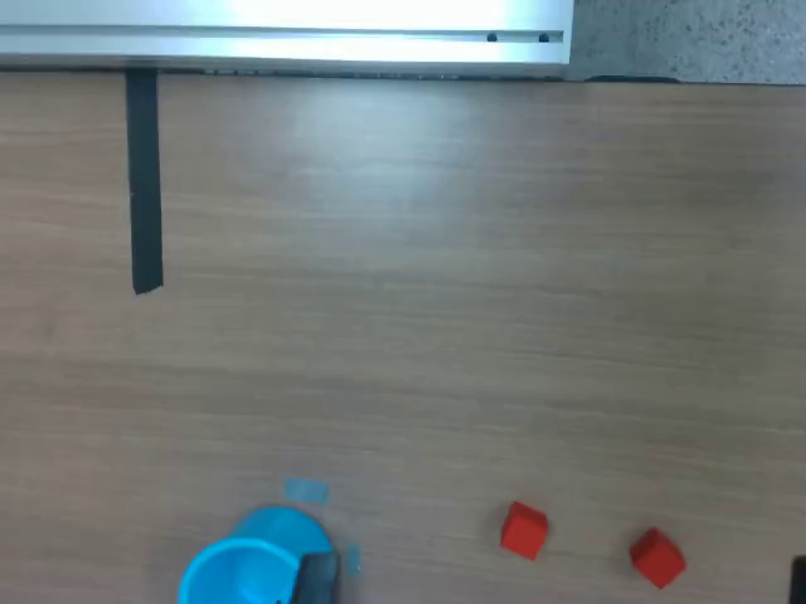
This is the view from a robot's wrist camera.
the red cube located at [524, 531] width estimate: 2.7 cm
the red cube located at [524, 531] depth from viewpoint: 52.7 cm
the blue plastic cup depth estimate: 58.7 cm
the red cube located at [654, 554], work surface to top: 3.0 cm
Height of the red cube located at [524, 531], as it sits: 3.0 cm
